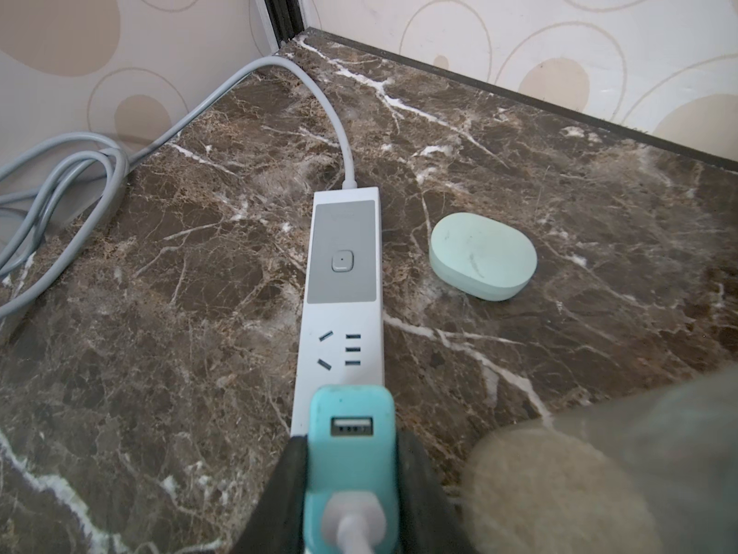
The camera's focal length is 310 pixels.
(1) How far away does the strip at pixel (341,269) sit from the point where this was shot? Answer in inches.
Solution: 6.9
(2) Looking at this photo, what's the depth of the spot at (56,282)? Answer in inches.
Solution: 9.0
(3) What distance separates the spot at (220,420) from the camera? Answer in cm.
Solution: 17.5
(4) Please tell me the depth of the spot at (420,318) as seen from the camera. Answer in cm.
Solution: 19.3
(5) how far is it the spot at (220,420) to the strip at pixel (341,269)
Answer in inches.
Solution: 4.2
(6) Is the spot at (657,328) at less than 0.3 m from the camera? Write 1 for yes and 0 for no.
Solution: 1
